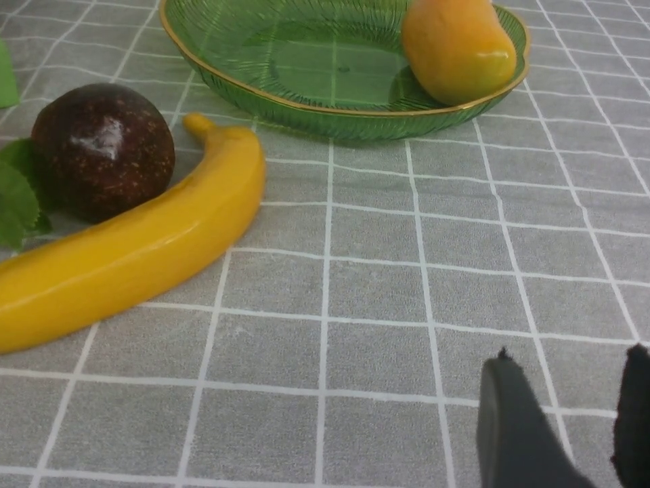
**Which is the more faraway one, the maroon fruit at (103, 149) or the orange-yellow mango at (457, 47)?**
The orange-yellow mango.

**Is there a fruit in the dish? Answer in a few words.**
Yes, there is one.

**How far away from the viewer does pixel (437, 329) sit? Answer in cm.**
Approx. 27.8 centimetres.

**Give me the range from the camera to the yellow banana at (103, 263). Answer in cm.**
Approx. 25.2 centimetres.

**Check if pixel (158, 398) is closer to camera than pixel (493, 172). Write 1 for yes and 0 for no.**
1

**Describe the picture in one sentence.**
A yellow banana and a dark round fruit lie on a gray cloth with white grid lines, near a green dish holding an orange-yellow fruit, with dark gripper fingers at the lower right.

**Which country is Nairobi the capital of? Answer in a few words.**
Kenya

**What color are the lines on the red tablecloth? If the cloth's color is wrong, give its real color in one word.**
Gray

